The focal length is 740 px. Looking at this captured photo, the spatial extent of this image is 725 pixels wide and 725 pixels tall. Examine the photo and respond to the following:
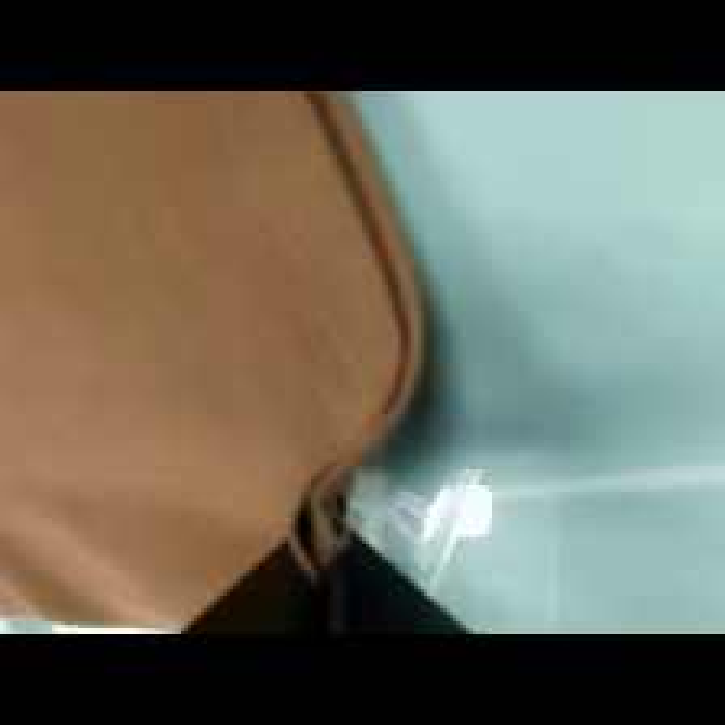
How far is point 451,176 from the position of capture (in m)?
0.138

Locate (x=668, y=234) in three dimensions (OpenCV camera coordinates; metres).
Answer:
(0.059, -0.028, 0.124)

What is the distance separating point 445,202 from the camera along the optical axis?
0.141 m

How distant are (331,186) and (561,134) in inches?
1.81

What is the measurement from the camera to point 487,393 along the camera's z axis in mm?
160

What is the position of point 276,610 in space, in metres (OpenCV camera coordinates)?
(-0.007, 0.040, 0.141)

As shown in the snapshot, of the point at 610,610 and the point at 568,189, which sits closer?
the point at 568,189

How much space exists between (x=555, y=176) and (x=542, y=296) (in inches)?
0.92

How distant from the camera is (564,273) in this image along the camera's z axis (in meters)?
0.137

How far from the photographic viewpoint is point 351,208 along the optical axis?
0.493 feet

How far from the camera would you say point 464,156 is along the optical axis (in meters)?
0.134

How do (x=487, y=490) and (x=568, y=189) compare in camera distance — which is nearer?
(x=568, y=189)

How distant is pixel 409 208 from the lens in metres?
0.146

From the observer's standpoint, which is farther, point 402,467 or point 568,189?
point 402,467

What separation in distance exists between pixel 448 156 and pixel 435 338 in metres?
0.039

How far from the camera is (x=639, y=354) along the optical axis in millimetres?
138

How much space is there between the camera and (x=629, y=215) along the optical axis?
12.5 cm

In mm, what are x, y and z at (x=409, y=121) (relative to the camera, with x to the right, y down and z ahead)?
(17, -52, 136)
